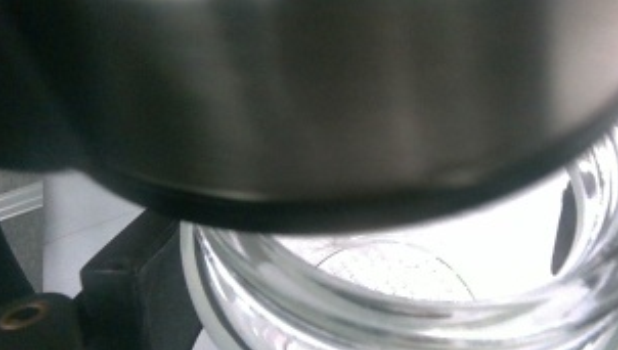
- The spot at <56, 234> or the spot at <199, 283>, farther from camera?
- The spot at <56, 234>.
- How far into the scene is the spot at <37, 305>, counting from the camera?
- 67 mm.
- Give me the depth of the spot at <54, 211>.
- 280 mm.
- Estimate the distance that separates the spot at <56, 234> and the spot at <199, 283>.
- 228 mm.
